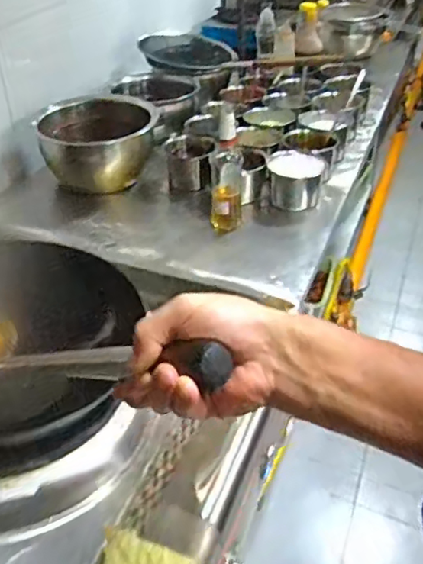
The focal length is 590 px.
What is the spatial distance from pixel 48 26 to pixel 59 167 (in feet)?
4.633

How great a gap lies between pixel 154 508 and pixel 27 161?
1019 mm

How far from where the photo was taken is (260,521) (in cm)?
150.0

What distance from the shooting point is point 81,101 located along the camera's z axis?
135.5 centimetres

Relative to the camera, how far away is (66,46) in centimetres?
245.6

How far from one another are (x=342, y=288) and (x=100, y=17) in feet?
4.985

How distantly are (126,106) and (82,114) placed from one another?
10.9 centimetres

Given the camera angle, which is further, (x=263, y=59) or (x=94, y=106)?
(x=263, y=59)

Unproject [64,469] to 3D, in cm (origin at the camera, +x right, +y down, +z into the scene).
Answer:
(-21.0, 26.6, 84.0)

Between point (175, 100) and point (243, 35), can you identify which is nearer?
point (175, 100)

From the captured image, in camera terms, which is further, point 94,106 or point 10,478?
point 94,106

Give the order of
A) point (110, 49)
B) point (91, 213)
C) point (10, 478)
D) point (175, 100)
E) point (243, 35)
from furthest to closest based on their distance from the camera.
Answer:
point (110, 49) → point (243, 35) → point (175, 100) → point (91, 213) → point (10, 478)

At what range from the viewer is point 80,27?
2.413m

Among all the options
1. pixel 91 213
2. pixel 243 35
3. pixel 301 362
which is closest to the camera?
pixel 301 362

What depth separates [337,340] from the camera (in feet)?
1.157

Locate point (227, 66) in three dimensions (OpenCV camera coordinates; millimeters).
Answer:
(47, -621, 1665)

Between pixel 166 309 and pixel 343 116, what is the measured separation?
3.922 feet

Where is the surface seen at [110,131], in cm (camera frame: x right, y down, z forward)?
(-24.9, -37.2, 141.4)

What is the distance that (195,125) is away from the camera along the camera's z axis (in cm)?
142.0

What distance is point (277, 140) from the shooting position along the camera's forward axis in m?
1.410

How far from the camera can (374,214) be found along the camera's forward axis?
2349 millimetres

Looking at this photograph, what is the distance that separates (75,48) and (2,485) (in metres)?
2.155

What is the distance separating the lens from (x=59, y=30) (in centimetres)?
242.7
